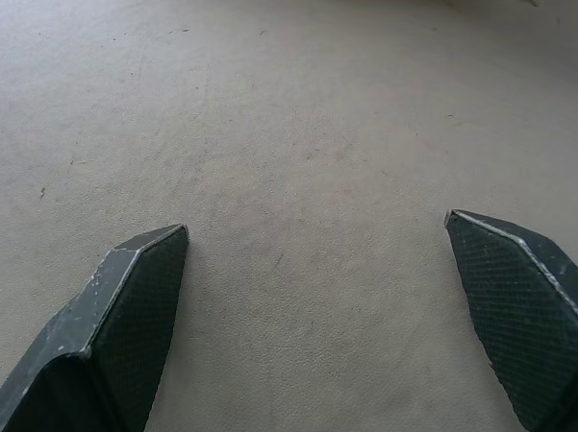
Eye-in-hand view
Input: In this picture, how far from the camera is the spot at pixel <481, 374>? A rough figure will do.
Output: 0.09 meters.
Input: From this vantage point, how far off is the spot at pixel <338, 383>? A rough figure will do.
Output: It's 0.09 meters away.
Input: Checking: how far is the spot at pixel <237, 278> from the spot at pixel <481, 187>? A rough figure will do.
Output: Approximately 0.08 meters.
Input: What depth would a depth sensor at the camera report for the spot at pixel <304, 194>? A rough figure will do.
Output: 0.11 meters from the camera.
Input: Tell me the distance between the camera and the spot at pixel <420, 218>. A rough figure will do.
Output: Estimated at 0.11 meters.
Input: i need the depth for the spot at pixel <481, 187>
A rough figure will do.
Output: Estimated at 0.12 meters.
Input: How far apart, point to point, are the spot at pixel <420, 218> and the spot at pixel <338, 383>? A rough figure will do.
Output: Around 0.05 meters, point to point.
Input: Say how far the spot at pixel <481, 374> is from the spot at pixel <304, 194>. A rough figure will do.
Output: 0.06 meters
